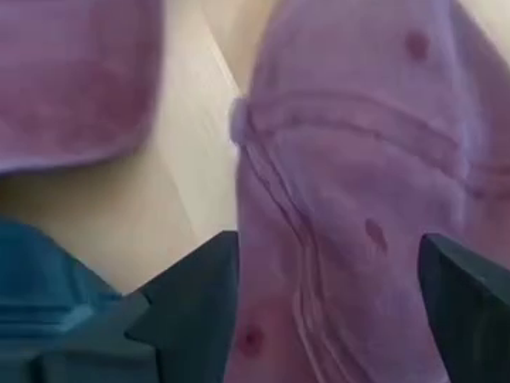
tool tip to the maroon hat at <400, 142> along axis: 6.9 centimetres
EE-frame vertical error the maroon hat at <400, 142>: up: 1.0 centimetres
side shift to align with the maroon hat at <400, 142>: right: 2.9 centimetres
